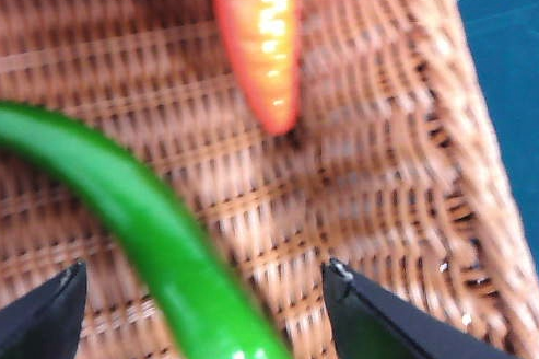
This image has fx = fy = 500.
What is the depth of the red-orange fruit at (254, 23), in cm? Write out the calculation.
True span: about 2.7 cm
Edge pixels: (218, 25), (300, 21)
Apparent span = sqrt((300 - 218)^2 + (25 - 21)^2) = 82 px
Depth = focal length * true span / apparent span = 500 * 2.7 / 82 = 16.5 cm
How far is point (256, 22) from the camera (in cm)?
15.8
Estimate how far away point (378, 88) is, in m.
0.157
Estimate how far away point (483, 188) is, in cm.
14.2
